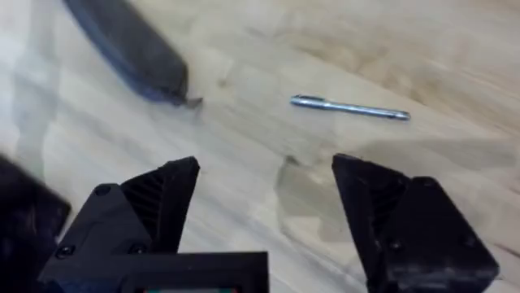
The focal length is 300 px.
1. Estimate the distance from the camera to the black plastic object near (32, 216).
0.495 m
